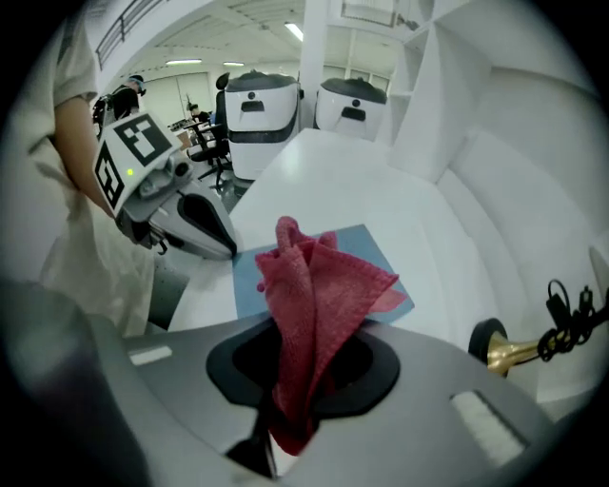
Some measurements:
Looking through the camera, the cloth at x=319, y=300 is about 0.08 m away.
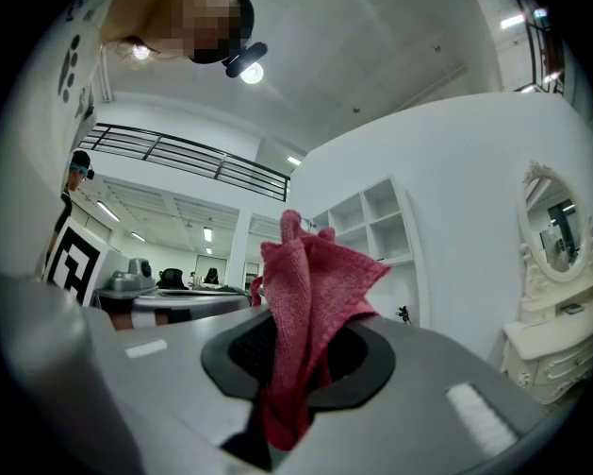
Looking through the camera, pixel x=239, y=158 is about 2.91 m away.
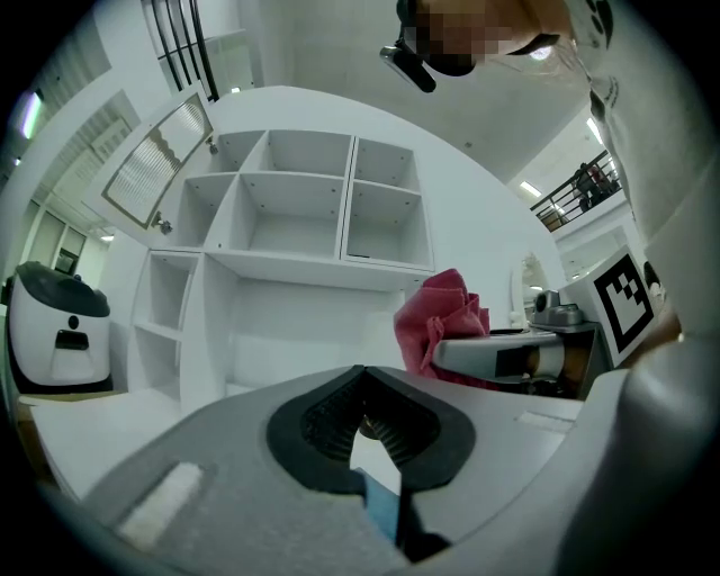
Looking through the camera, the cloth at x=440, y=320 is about 0.12 m away.
